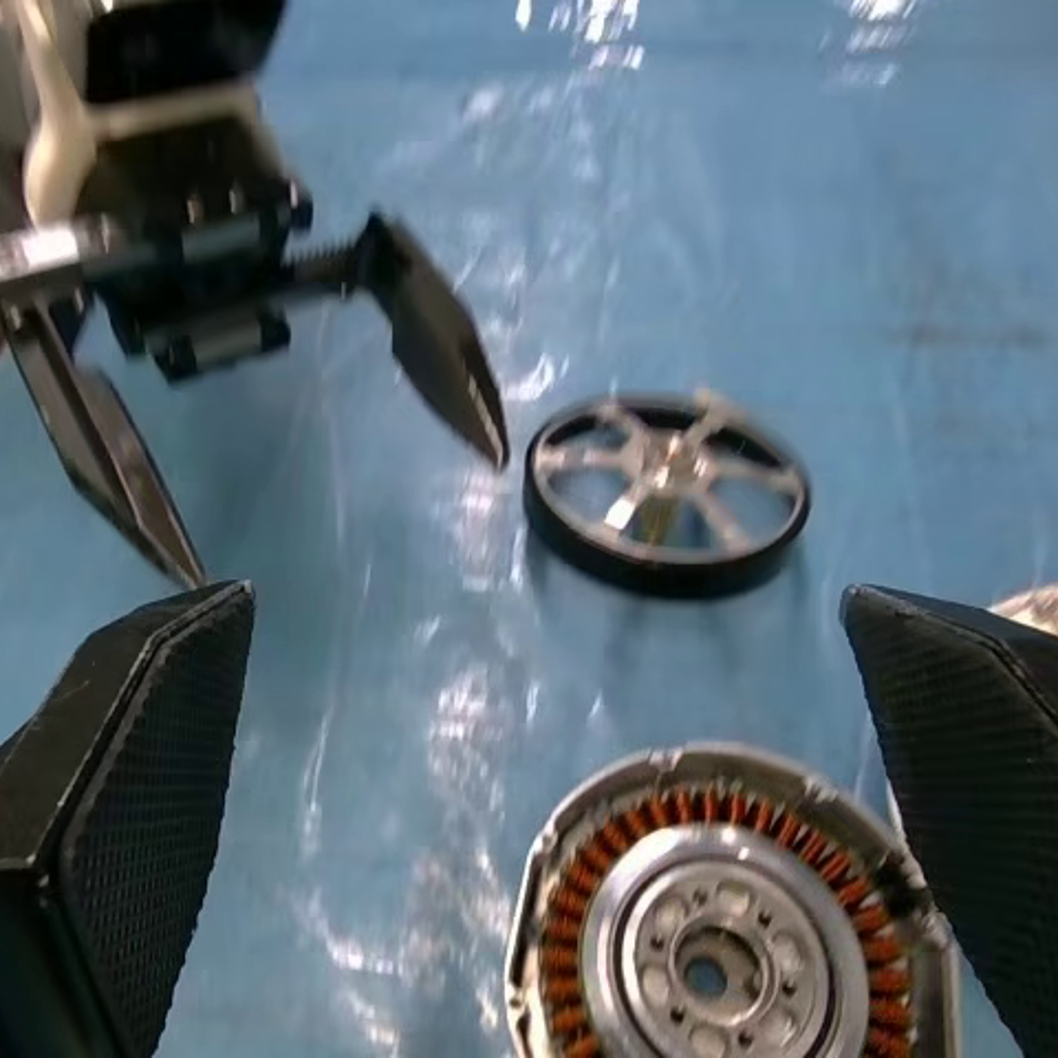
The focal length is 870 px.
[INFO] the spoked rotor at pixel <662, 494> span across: 8.7 cm
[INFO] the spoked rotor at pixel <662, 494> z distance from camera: 25.8 cm
